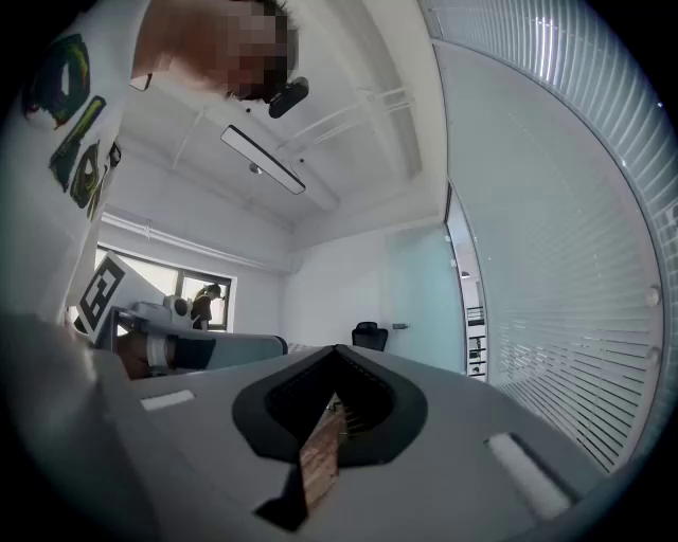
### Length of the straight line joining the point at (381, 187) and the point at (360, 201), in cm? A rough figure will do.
About 48 cm.

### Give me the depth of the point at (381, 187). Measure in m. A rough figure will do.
About 2.81 m.

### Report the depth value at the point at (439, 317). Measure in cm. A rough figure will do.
About 183 cm.

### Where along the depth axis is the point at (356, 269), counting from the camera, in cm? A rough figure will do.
About 257 cm.

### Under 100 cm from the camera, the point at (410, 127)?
Nope.

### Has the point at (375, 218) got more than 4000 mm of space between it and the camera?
Nope.

